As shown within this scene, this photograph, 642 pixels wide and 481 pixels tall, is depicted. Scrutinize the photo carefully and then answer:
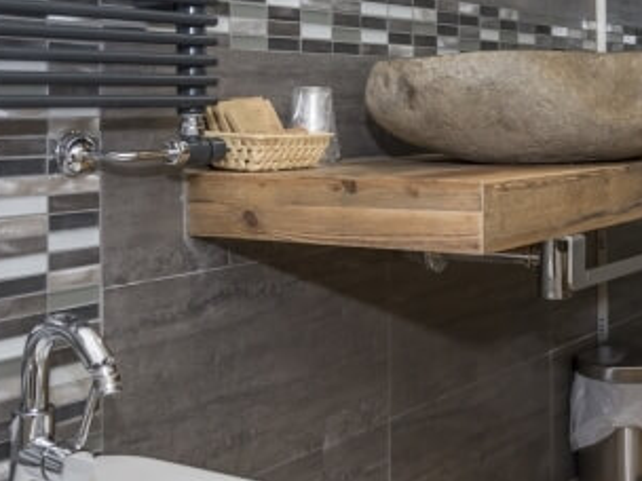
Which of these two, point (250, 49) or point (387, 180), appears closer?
point (387, 180)

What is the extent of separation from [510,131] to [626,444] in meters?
1.20

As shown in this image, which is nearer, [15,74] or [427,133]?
[15,74]

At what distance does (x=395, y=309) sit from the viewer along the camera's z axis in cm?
207

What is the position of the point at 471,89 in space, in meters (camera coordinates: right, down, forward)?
(0.21, -0.21, 1.59)

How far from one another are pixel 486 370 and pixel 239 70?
941mm

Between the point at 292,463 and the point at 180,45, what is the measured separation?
716 mm

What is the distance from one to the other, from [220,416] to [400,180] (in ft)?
1.62

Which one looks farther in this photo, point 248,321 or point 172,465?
point 248,321

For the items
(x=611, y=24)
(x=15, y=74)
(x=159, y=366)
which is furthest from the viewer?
(x=611, y=24)

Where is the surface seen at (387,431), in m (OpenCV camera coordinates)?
(0.12, 0.34, 2.06)

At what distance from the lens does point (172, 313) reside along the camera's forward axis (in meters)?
1.62

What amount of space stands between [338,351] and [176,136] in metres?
0.53

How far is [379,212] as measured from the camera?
1454mm

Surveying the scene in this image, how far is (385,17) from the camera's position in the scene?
2.02m

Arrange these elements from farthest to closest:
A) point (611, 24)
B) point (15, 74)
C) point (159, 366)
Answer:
point (611, 24) → point (159, 366) → point (15, 74)

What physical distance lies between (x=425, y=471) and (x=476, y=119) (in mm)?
819

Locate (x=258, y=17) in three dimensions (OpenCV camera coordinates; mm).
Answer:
(-95, -344, 1741)

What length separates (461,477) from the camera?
2.28 m

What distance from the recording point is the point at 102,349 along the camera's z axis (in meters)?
1.26

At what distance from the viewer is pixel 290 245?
71.6 inches

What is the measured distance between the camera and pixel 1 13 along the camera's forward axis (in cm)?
128

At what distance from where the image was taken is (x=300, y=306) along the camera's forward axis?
185cm
